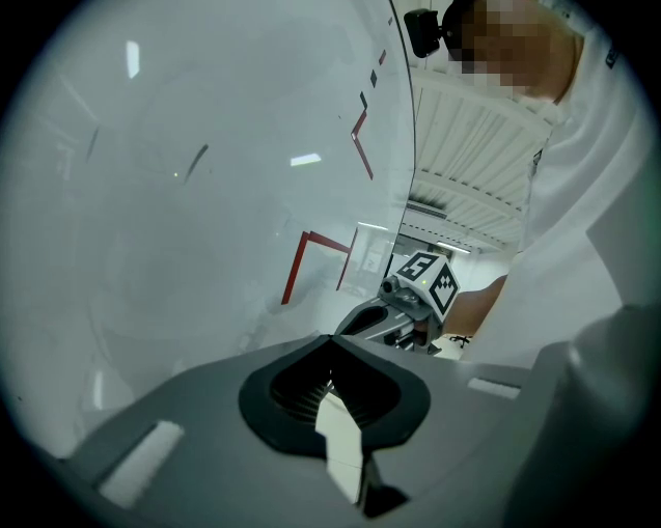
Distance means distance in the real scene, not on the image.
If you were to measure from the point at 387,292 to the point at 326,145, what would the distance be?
21.1 cm

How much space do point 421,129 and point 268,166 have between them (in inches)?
101.00

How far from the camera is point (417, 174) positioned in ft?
8.087

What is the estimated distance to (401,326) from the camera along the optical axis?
0.174 m

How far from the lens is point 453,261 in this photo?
4.903 m

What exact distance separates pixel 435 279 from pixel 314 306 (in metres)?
0.169

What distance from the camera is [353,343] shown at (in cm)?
9.5

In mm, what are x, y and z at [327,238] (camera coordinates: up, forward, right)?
(33, 198, -4)

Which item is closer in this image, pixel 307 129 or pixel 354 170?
pixel 307 129

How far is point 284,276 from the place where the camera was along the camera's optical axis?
0.150 m

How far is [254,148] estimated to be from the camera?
8.1cm

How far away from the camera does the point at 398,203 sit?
620 millimetres

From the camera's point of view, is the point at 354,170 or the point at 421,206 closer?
the point at 354,170

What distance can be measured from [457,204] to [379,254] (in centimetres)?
372.5

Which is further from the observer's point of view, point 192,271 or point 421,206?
point 421,206

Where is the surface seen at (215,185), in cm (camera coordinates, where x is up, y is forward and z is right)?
(4.4, 7.1, -6.5)

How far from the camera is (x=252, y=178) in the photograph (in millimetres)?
89

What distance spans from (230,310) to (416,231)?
20.859ft

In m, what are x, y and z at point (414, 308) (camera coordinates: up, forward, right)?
(-0.058, 0.185, 0.109)

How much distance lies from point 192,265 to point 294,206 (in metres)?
0.091

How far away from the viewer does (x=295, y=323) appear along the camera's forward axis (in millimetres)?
194

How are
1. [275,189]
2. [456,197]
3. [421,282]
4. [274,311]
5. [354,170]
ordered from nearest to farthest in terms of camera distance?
1. [275,189]
2. [274,311]
3. [421,282]
4. [354,170]
5. [456,197]

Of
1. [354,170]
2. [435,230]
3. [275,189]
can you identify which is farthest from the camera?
[435,230]
